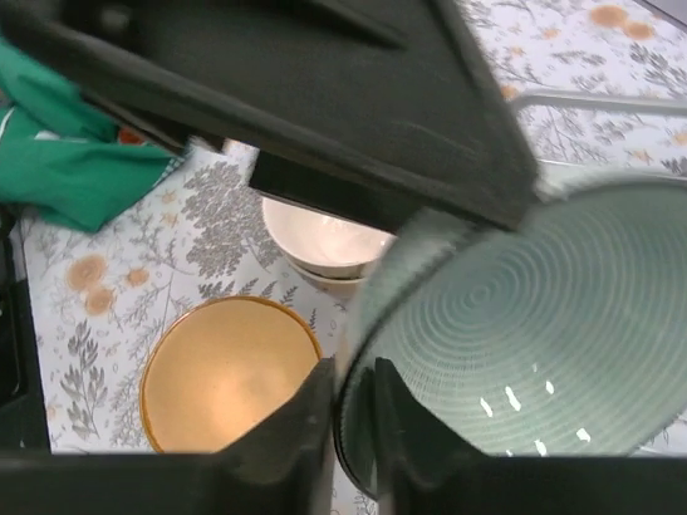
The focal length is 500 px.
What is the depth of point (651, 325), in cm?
14.9
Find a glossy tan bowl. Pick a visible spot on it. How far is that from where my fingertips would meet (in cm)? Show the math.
Where the fingertips would meet: at (356, 370), depth: about 14.9 cm
Glossy tan bowl: at (236, 357), depth: about 34.2 cm
Forward = object depth - fingertip depth = 34.2 - 14.9 = 19.3 cm
Right of the fingertips: about -8.5 cm
Down from the fingertips: about 1.6 cm
Total distance = sqrt(forward^2 + right^2 + down^2) = sqrt(19.3^2 + (-8.5)^2 + 1.6^2) = 21.1 cm
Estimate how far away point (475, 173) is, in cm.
8.2
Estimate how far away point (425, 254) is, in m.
0.096
